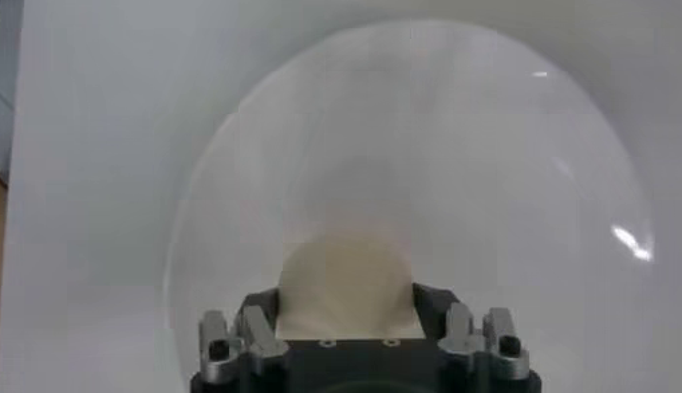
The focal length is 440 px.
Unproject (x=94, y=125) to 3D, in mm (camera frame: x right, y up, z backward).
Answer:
(-141, 41, -248)

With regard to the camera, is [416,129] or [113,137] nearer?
[113,137]

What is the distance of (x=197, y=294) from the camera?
0.246m

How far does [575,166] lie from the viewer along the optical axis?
0.976 feet

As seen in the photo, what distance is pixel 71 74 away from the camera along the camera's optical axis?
0.805 feet

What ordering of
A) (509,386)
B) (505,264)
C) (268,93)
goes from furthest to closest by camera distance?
(505,264) → (268,93) → (509,386)

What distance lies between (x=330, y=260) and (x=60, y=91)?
180 millimetres

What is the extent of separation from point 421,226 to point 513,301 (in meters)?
0.084

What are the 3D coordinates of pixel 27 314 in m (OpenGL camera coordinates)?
(-0.175, -0.066, -0.239)

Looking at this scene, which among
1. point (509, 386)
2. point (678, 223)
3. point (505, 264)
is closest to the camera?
point (509, 386)

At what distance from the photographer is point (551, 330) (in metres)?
0.306

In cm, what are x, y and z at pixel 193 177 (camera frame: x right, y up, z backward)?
(-8.0, 1.0, -23.6)

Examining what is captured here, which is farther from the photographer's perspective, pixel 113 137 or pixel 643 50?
pixel 643 50

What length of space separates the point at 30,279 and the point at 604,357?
36.8 centimetres

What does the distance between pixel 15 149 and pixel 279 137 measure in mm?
147

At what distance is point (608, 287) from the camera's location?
307 mm

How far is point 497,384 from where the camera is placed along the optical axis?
14.4 cm

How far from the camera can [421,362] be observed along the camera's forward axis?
15.1 cm

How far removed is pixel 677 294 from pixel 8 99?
2.877 feet

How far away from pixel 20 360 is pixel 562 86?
36.0 cm

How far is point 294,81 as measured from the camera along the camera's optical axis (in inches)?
9.74

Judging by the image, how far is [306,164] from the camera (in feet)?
0.878

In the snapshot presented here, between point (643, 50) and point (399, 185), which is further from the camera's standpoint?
point (643, 50)
